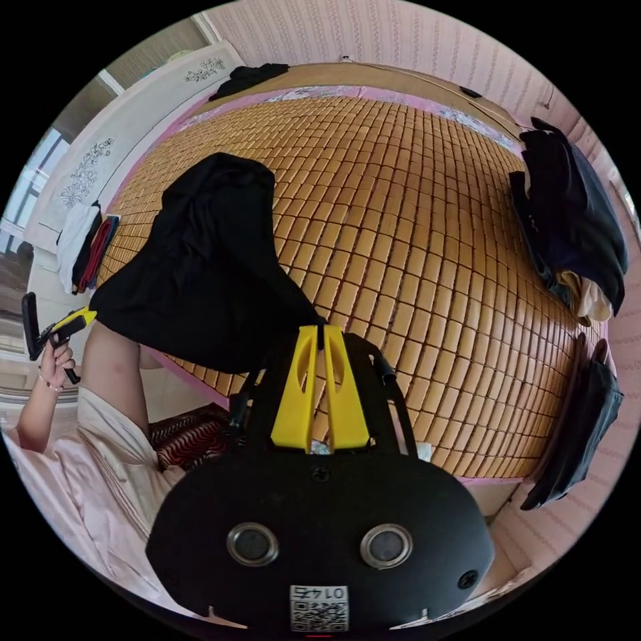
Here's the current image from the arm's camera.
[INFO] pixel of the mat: 414,220
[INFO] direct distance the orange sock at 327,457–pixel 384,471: not found
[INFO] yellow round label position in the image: yellow round label not found
